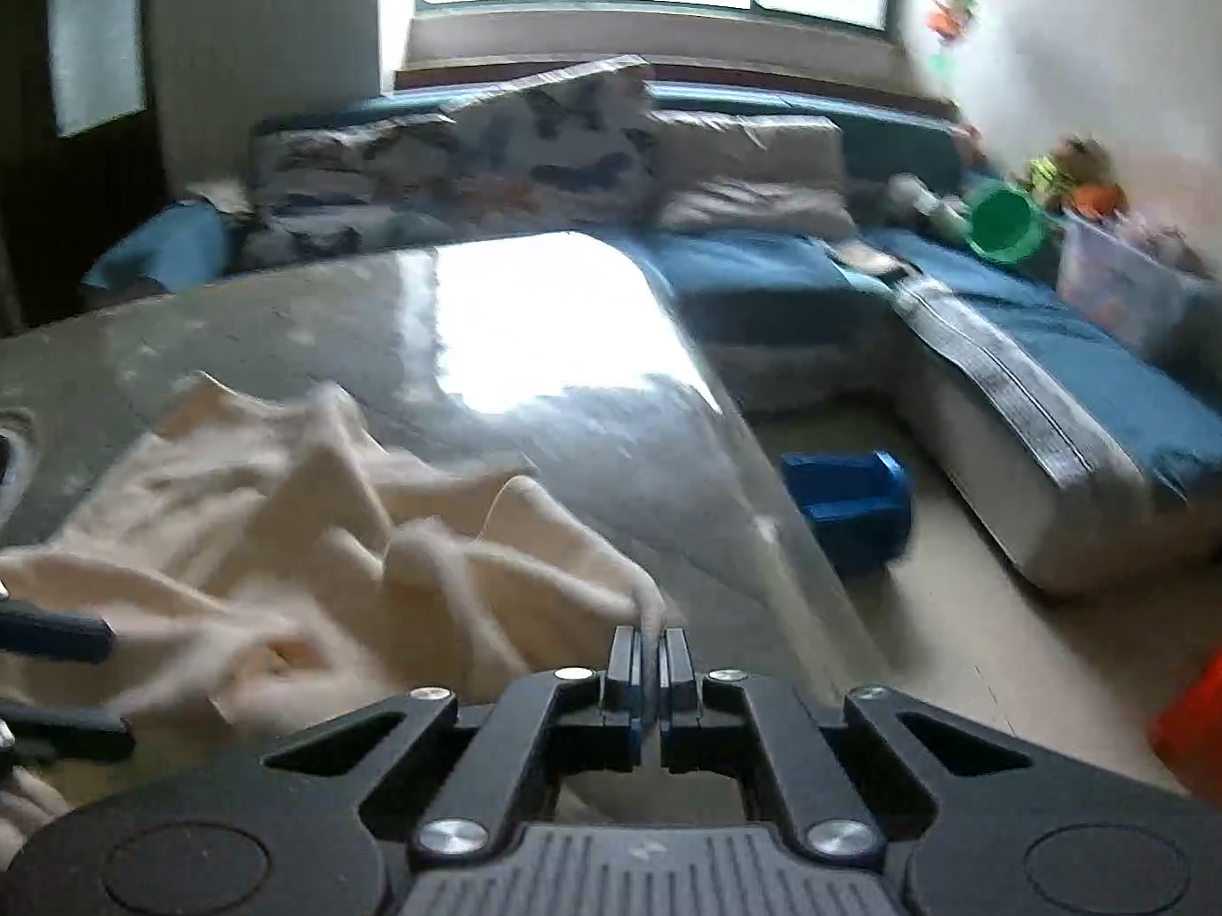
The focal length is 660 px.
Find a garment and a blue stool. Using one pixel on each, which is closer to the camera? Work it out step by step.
Garment: pixel (247, 544), depth ≈ 25.9 cm
Blue stool: pixel (851, 501), depth ≈ 116.9 cm
Compare the depths: 25.9 < 116.9
Closer to the camera: garment
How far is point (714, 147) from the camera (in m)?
1.725
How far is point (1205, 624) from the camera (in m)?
1.076
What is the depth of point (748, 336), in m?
1.455
